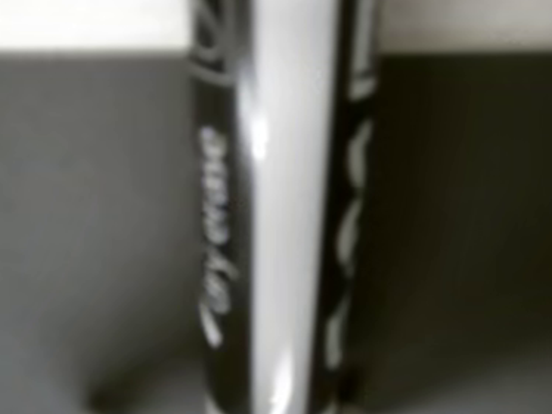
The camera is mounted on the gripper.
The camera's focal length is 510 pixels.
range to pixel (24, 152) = 7.0 cm
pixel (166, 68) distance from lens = 6.4 cm
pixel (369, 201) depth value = 7.3 cm
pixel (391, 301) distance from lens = 8.3 cm
